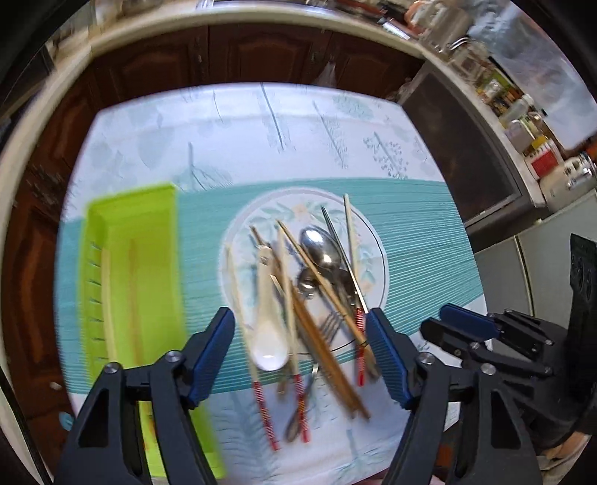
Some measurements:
I want to know how far the spot at x=416, y=297 is from the spot at x=205, y=157. Report lengths in cm. Around 34.0 cm
Taking depth into account, what's the distance between the spot at x=398, y=342 and the spot at x=136, y=281? Report lengths in cm. Around 24.7 cm
In three-dimensional space, how far apart are the spot at x=140, y=91 and the spot at x=352, y=213? Report lengths in cm. Around 72.2 cm
The spot at x=167, y=91 — depth? Report lengths in cm. Around 49.3 cm
What's the range from the camera to the spot at x=352, y=213? Report lengths in cm. Around 29.3 cm
How far into the scene is the spot at x=416, y=297, counting from the camera? Report lengths in cm. Around 27.8 cm
